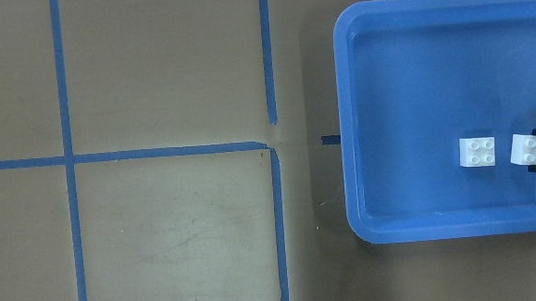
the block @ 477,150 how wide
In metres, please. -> approx. 0.04 m
